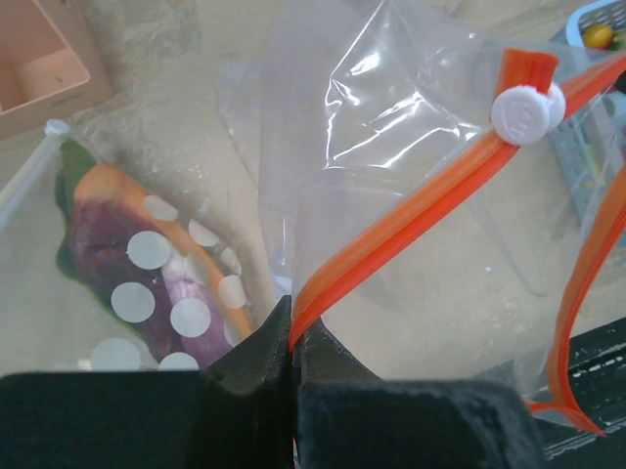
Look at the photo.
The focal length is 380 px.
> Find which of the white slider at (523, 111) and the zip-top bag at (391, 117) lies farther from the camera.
The zip-top bag.
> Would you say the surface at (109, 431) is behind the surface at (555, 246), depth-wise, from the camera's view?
No.
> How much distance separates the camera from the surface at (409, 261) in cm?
Roughly 38.2 cm.
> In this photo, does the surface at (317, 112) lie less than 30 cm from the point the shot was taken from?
No.
